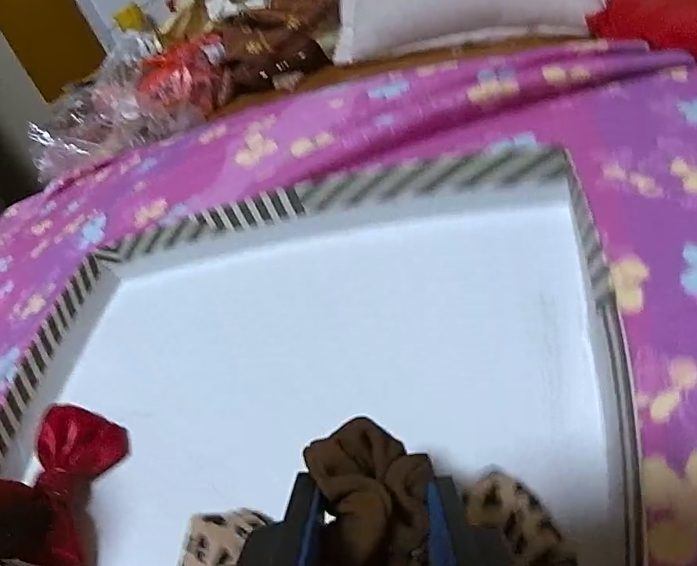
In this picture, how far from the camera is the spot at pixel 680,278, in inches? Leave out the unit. 7
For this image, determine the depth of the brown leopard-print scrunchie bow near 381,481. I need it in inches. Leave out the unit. 5
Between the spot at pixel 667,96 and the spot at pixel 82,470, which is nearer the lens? spot at pixel 82,470
